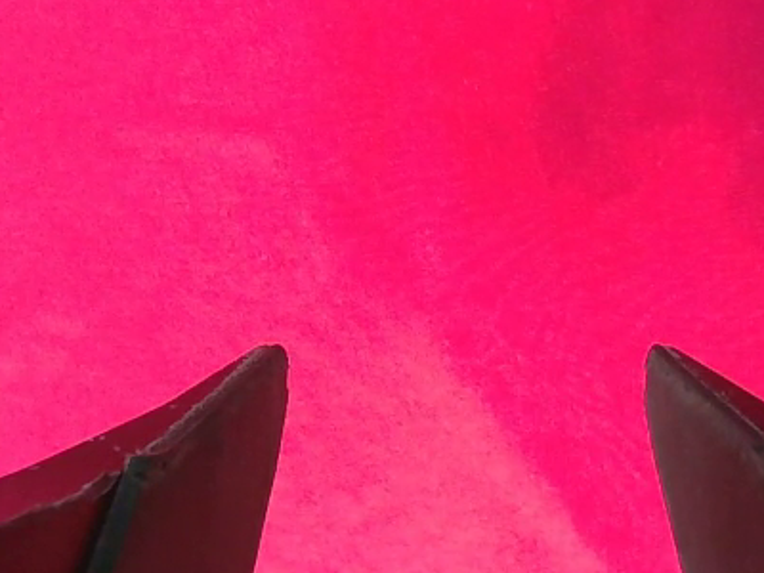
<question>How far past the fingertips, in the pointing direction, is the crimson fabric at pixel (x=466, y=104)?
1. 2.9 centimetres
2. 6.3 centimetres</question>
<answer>2</answer>
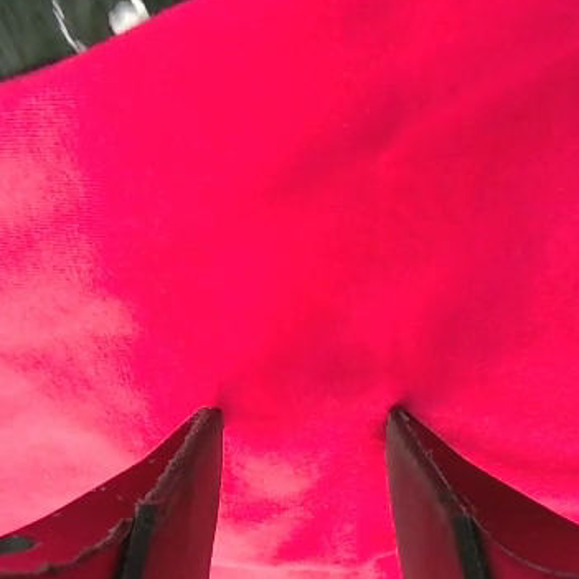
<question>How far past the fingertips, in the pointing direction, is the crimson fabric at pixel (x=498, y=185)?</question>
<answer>1.6 centimetres</answer>
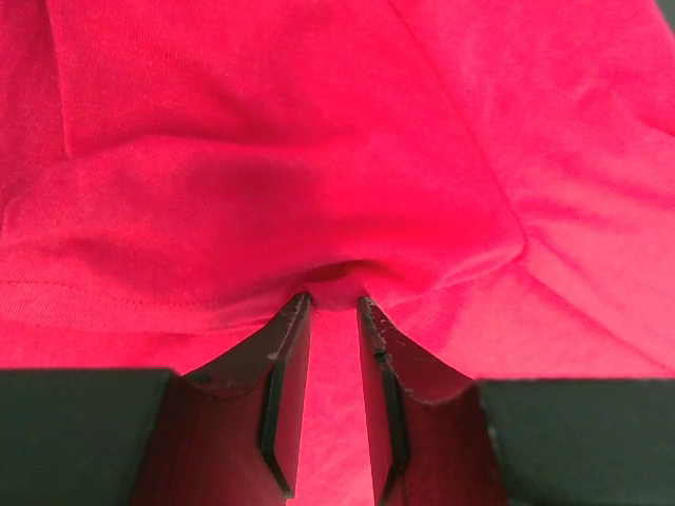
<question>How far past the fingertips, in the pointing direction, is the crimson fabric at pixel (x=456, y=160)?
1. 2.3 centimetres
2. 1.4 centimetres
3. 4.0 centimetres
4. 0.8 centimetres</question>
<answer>3</answer>
